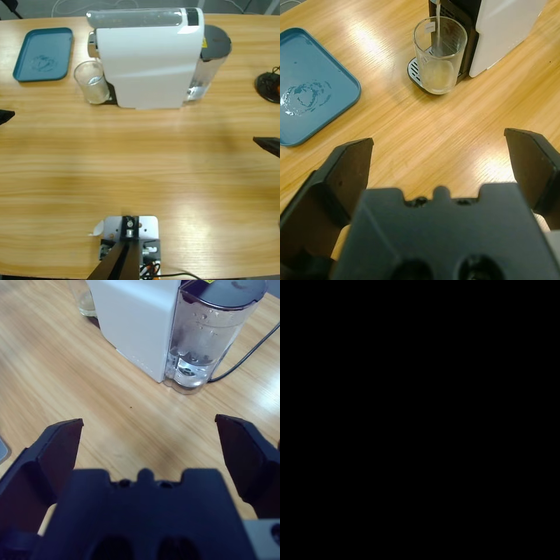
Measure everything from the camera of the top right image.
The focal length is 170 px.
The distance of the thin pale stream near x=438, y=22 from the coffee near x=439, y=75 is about 6.9cm.
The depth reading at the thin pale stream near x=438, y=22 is 25.4cm.
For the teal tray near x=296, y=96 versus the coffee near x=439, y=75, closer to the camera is the coffee.
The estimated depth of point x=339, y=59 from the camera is 37.1cm.
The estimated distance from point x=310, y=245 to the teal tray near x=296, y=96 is 34.9cm.
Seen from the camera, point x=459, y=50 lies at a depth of 23.9cm.
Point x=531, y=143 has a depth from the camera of 8.6cm.
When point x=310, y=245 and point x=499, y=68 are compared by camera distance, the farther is point x=499, y=68.
